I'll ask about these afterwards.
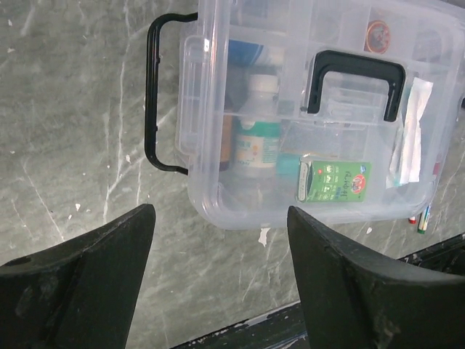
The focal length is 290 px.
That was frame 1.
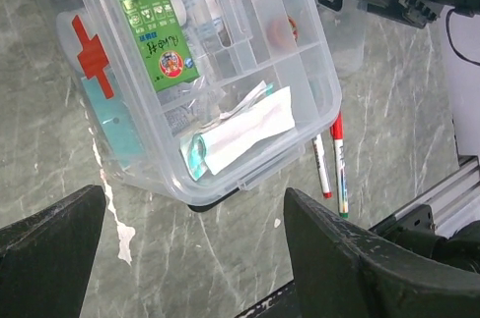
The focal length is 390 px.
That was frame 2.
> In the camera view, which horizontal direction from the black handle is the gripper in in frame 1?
right
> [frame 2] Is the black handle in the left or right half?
right
